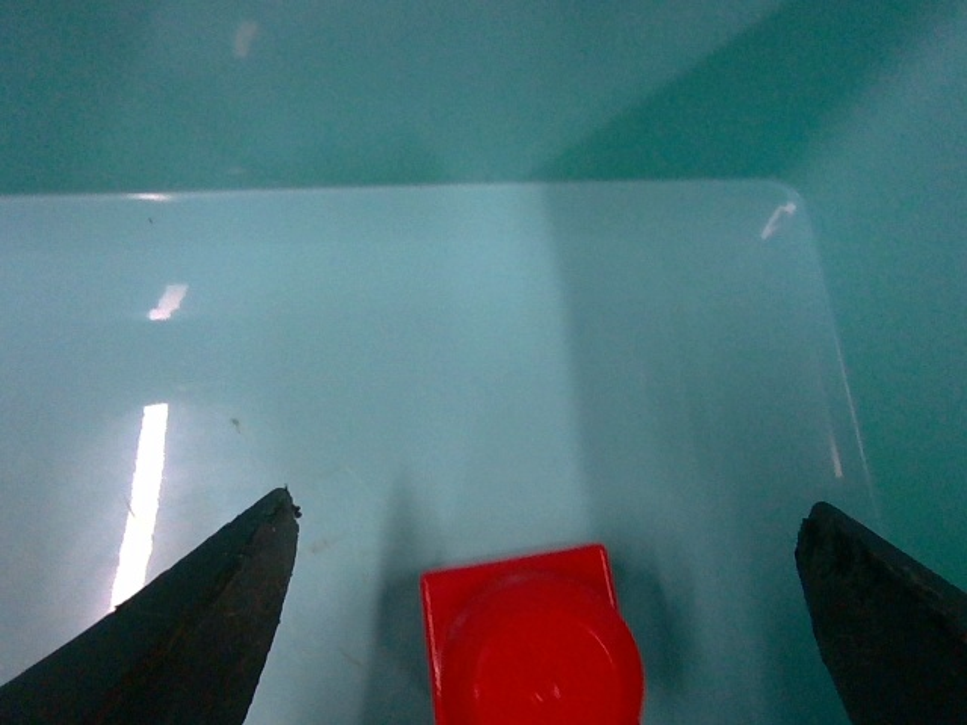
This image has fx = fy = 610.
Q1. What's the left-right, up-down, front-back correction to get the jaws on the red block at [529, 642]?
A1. 0.3 cm to the left / 2.1 cm down / 0.9 cm back

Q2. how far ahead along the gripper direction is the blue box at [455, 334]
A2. 5.5 cm

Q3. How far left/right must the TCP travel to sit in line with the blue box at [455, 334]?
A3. 1.9 cm to the left

